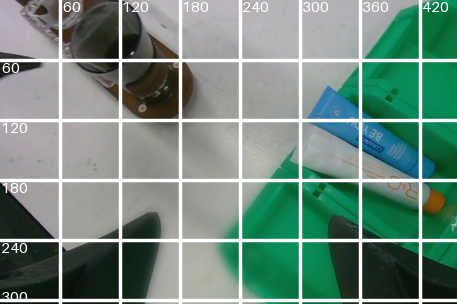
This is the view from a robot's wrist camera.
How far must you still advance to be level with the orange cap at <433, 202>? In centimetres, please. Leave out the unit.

11.4

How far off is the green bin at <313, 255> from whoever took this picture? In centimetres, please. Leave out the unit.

37.0

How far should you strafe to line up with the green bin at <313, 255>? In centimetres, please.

8.1 to the right

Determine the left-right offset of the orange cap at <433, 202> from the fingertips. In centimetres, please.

20.2 to the right

